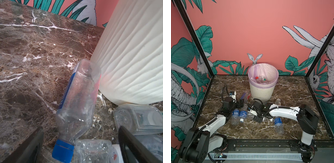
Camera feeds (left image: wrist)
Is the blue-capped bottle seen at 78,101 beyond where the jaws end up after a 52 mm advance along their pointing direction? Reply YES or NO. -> YES
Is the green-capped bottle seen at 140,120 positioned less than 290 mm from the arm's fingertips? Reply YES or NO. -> YES
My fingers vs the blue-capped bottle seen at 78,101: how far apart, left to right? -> 2 mm left
